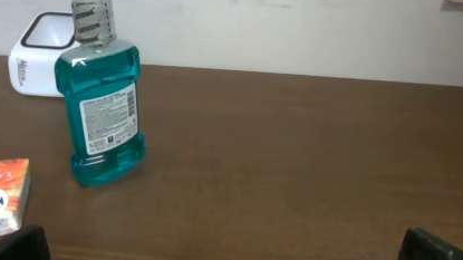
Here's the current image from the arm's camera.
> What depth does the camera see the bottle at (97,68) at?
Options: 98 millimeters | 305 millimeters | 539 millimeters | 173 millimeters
305 millimeters
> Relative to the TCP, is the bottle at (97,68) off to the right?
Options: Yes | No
No
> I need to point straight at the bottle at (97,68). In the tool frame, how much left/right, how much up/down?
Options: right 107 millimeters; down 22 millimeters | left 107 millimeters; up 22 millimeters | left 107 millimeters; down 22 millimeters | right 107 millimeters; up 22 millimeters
left 107 millimeters; down 22 millimeters
